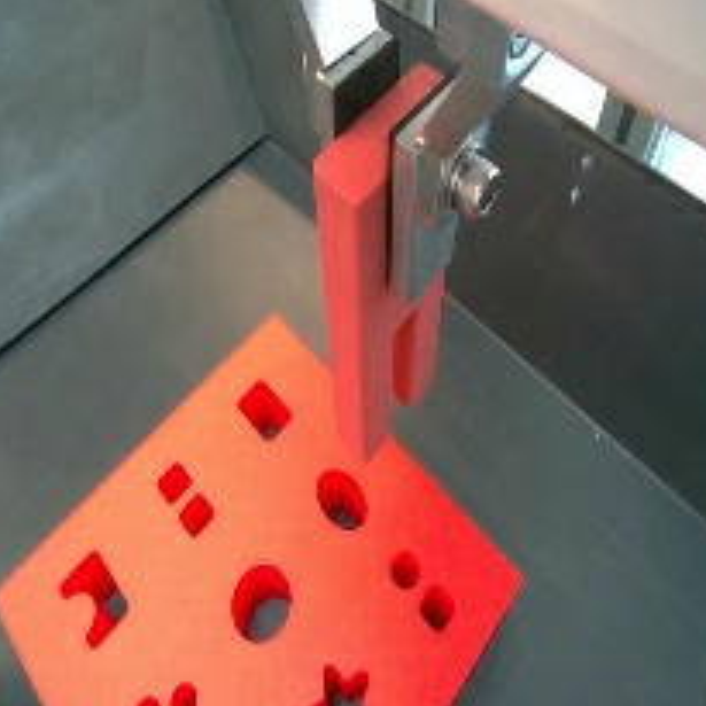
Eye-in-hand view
Q: The surface at (680, 208) is how far from the camera (centimetres)?
A: 30.3 cm.
Q: Between the surface at (563, 645) and the surface at (490, 387), which is further from where the shot was taken?
A: The surface at (490, 387).
Q: Let me know the depth of the surface at (218, 8). Use centimetres.
A: 56.1 cm.
Q: Who is nearer to the camera, the surface at (156, 215) or the surface at (597, 442)?
A: The surface at (597, 442).
